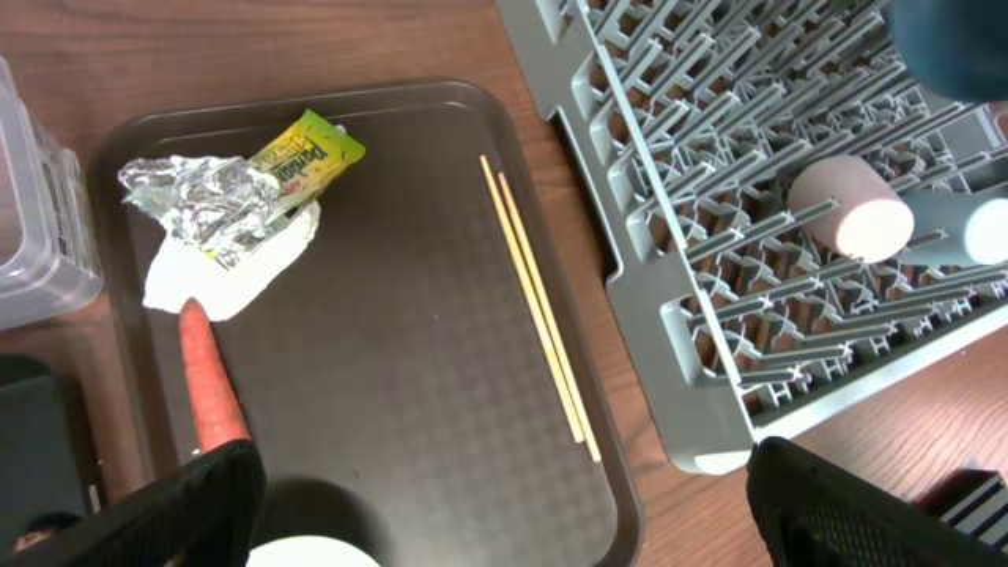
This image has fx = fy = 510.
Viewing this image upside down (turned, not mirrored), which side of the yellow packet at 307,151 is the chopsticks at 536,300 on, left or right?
left
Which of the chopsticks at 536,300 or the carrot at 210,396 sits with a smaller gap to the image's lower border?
the carrot
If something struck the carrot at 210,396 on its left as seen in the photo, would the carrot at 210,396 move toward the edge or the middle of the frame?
the middle
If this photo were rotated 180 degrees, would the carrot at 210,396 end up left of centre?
no
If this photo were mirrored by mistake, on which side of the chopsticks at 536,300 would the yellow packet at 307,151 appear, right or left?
right
